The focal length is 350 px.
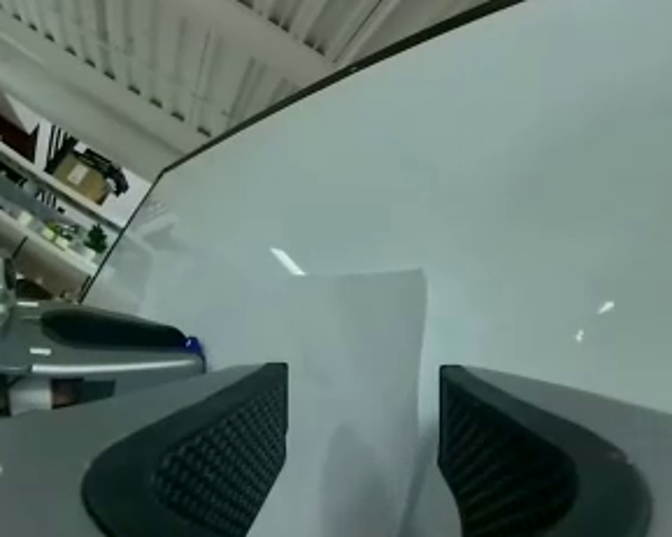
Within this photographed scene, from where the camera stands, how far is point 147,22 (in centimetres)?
178.8

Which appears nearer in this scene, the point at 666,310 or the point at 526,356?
the point at 666,310

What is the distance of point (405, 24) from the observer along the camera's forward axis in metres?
1.351

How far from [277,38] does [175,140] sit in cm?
166.3

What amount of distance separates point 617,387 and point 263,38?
1971 mm

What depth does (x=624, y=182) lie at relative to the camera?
120 mm

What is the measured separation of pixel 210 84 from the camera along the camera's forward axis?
2203 millimetres

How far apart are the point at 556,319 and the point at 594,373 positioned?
26 mm

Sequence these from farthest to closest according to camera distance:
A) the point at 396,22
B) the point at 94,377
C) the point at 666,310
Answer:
the point at 396,22, the point at 94,377, the point at 666,310

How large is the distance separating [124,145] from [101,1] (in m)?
1.358

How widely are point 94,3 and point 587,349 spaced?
3003mm

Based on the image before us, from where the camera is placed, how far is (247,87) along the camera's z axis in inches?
83.14

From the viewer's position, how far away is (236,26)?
152.5 cm

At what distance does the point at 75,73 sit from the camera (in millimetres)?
2397

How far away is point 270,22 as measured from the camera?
155.0 cm

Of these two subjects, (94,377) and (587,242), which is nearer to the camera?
(587,242)

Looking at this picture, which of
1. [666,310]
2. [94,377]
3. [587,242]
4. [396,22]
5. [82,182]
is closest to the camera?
[666,310]

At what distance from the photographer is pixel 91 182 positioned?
230.7 centimetres

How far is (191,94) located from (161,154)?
83.0 centimetres

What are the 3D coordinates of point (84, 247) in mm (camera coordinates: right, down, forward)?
(-1868, -91, 2347)

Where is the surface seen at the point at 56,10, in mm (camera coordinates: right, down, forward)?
(-2247, -1874, 1880)

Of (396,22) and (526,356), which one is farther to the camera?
(396,22)

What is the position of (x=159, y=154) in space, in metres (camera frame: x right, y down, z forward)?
(-1.652, -0.999, 2.958)
